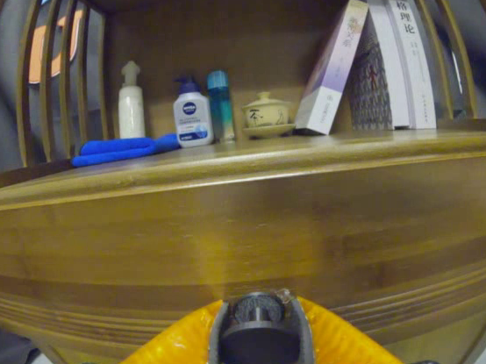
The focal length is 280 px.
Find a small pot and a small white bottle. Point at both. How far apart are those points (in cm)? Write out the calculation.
Small pot: at (266, 113), depth: about 40.4 cm
Small white bottle: at (133, 128), depth: about 42.4 cm
Gap in the image plane: about 22.0 cm
Depth gap = 42.4 - 40.4 = 2.0 cm
Distance = sqrt(gap in the image plane^2 + depth gap^2) = sqrt(22.0^2 + 2.0^2) = 22.1 cm
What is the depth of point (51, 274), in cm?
14.5
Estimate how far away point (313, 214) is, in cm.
14.4
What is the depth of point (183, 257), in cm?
14.4
